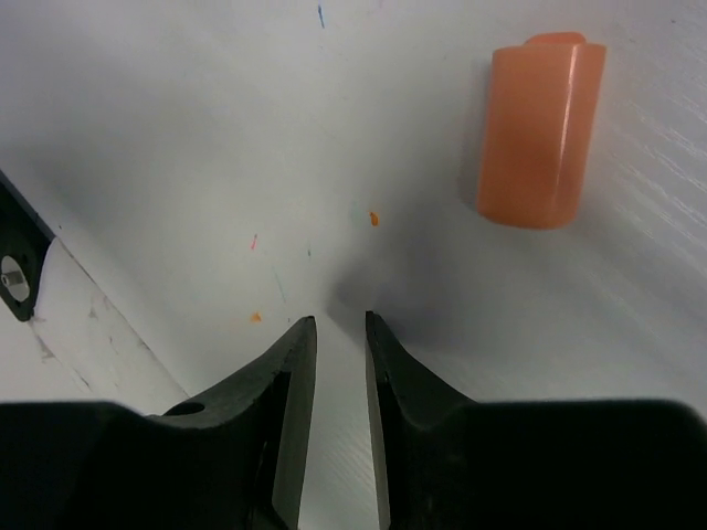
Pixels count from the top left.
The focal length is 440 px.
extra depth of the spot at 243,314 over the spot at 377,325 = 5.2 cm.
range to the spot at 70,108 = 20.8 cm.
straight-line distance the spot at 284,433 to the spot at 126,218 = 15.9 cm.
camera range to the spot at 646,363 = 11.2 cm.
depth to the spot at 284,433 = 9.3 cm.
